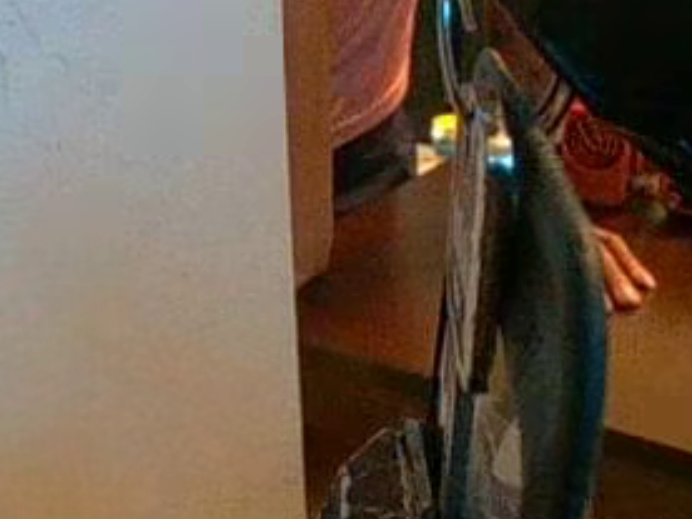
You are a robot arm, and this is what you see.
The spot at (8, 71) sits forty-one centimetres from the camera.
The 3D distance between the spot at (89, 367) and the spot at (161, 429) comes to six centimetres.
From the look of it, the spot at (279, 362) is fifty-five centimetres from the camera.
